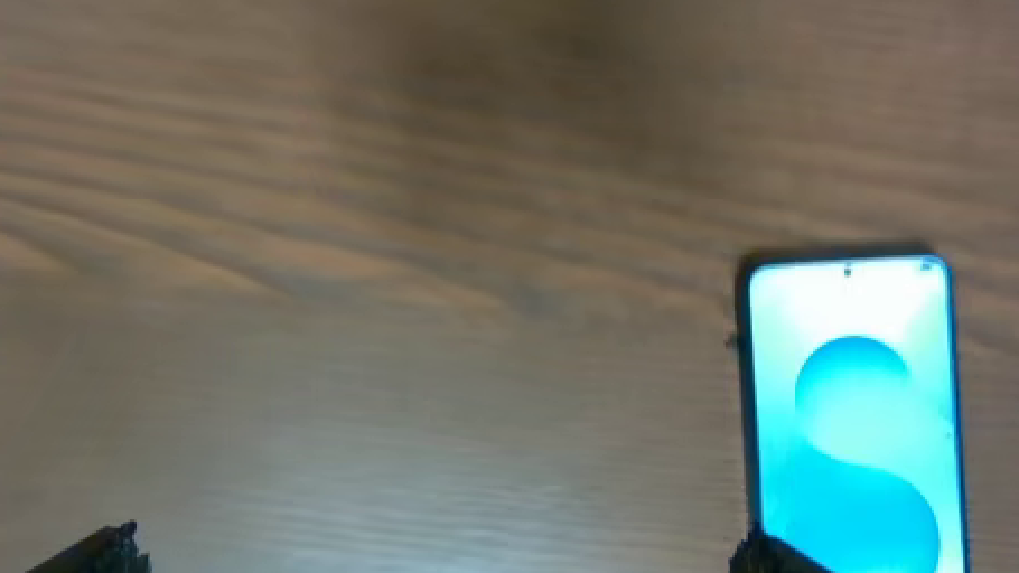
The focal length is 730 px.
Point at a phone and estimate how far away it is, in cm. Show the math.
Location: (843, 307)
Edge pixels: (747, 461), (961, 449)
Apparent size = √((961 − 747)² + (461 − 449)²) = 214 px
True size ≈ 7.7 cm
Depth = focal length × true size ÷ apparent size = 730 × 7.7 ÷ 214 = 26.3 cm
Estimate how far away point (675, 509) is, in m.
0.266
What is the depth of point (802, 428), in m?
0.258
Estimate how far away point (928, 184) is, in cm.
26.9
